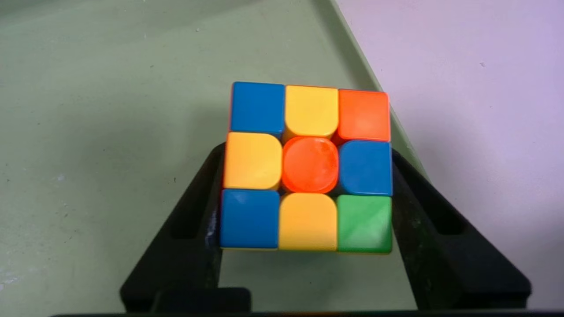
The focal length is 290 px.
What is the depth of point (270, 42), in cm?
16.3
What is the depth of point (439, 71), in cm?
17.2
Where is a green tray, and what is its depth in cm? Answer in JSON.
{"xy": [88, 132], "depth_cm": 14.4}
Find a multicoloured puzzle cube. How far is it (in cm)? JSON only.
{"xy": [308, 167], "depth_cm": 9.9}
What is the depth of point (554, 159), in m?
0.17
